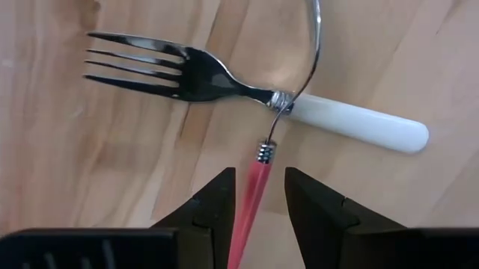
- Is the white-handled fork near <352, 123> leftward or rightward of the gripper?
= right
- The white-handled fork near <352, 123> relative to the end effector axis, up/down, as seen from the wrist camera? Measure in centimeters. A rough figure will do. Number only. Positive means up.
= 2
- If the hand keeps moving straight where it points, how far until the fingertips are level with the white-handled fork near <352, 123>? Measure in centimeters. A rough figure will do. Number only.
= 3
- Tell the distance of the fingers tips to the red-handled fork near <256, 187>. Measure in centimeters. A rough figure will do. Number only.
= 2
